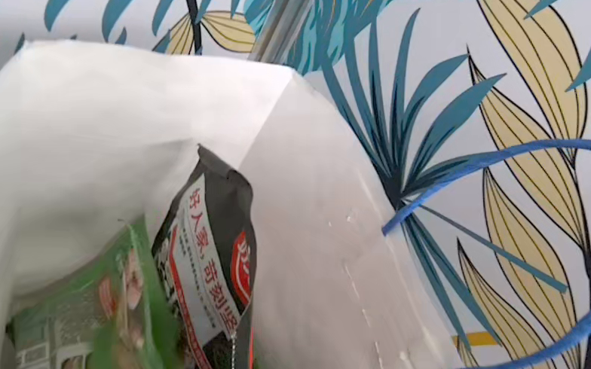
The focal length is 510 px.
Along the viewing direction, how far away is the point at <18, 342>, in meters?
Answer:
The depth is 0.364 m.
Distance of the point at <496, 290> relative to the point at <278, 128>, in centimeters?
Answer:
38.1 cm or so.
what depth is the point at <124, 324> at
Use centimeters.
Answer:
33.7 cm from the camera.
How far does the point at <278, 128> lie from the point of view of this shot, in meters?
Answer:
About 0.336 m.
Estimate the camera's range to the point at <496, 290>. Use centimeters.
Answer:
About 60.0 cm from the camera.
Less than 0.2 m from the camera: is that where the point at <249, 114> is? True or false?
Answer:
false
